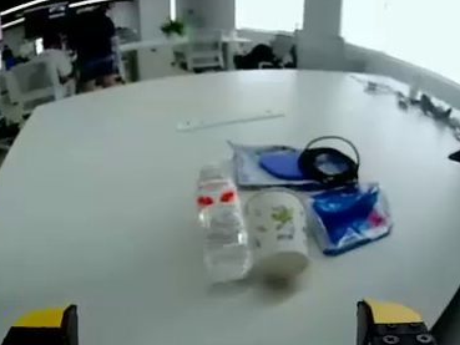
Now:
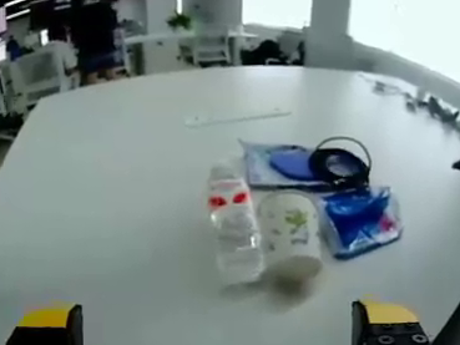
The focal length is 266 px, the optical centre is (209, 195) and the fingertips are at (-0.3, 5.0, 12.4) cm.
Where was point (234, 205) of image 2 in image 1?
[221, 203]
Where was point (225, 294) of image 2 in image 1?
[213, 291]
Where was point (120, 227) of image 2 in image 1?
[113, 229]
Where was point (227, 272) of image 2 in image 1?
[215, 269]
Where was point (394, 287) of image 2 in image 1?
[385, 282]
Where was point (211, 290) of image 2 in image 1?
[200, 289]
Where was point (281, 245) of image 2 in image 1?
[267, 242]
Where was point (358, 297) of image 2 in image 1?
[358, 296]
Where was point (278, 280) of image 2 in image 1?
[267, 278]
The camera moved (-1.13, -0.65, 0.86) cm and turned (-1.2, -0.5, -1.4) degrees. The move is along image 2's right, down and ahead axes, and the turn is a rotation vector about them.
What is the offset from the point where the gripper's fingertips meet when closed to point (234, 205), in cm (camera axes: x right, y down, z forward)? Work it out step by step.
In image 1: (221, 203)
Lens distortion: small
Corrected for the turn = (221, 203) rotated by (1.2, 0.5, 1.4) degrees = (223, 198)
Shift in x = 223 - 234 = -11 px
Pixels from centre = 223 - 209 = 14 px
Depth = (focal length * move right - pixels from centre * move ahead) / shift = (266 * (-1.13) - 14 * 0.86) / (-11) = (-300.58 - 12.04) / (-11) = -312.62 / (-11) = 28.4 cm
Right of the camera = (x - centre x) * depth / focal length = (234 - 209) * 28.4 / 266 = 2.7 cm
Down from the camera = (y - centre y) * depth / focal length = (205 - 195) * 28.4 / 266 = 1.1 cm
Offset = (right, down, depth) - fingertips = (2.7, 1.1, 28.4) - (-0.3, 5.0, 12.4) = (3.0, -3.9, 16.0) cm
Between the fingers? no
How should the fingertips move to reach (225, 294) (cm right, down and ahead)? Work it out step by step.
In image 1: (213, 291)
Lens distortion: too large to triangulate
Depth ≈ 25.6 cm
Right of the camera ≈ 1.6 cm
Down from the camera ≈ 10.1 cm
Offset = (right, down, depth) - fingertips = (1.6, 10.1, 25.6) - (-0.3, 5.0, 12.4) = (1.9, 5.1, 13.2) cm
Between the fingers? no
